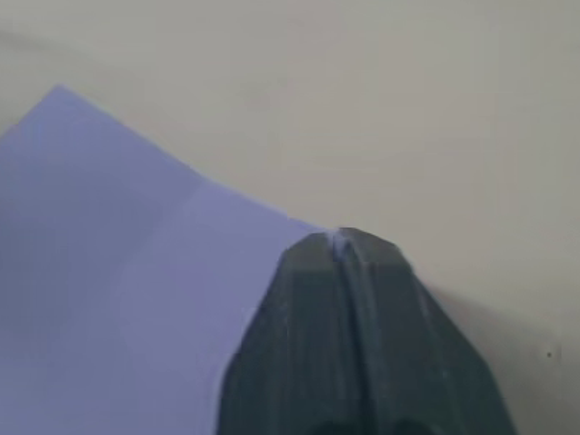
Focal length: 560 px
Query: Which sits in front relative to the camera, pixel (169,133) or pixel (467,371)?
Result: pixel (467,371)
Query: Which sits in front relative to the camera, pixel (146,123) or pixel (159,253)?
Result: pixel (159,253)
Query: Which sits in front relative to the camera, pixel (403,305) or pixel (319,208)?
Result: pixel (403,305)
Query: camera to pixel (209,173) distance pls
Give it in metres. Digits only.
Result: 0.130
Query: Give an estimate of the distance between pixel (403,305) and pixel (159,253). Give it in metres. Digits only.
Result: 0.067
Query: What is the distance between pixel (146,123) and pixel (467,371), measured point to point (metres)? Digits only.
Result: 0.106
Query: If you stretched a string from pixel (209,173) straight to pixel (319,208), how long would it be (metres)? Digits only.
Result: 0.028
